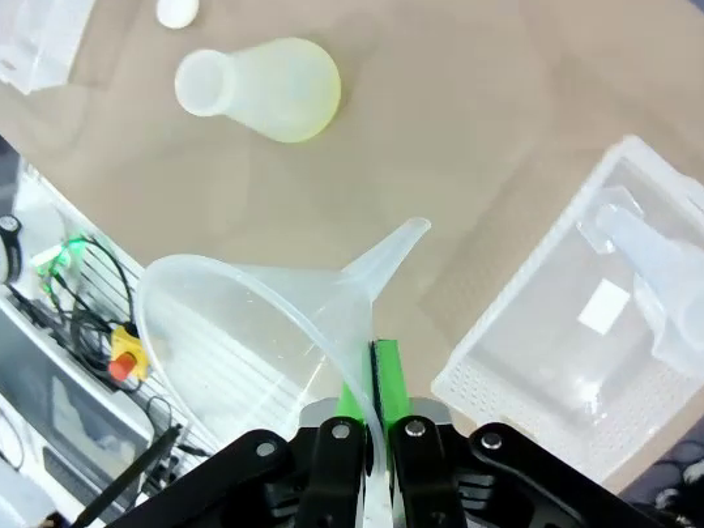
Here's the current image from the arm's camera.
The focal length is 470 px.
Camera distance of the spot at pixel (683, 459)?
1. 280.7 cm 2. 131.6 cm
2
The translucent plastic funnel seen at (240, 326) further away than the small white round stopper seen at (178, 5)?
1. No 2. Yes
1
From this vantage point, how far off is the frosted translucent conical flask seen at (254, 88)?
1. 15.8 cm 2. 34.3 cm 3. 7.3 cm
2
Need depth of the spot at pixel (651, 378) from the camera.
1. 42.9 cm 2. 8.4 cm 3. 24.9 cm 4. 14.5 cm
1
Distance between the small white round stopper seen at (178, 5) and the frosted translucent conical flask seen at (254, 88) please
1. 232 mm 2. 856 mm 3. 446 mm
1
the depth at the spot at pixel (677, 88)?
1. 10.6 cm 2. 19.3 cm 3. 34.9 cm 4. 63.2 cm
3
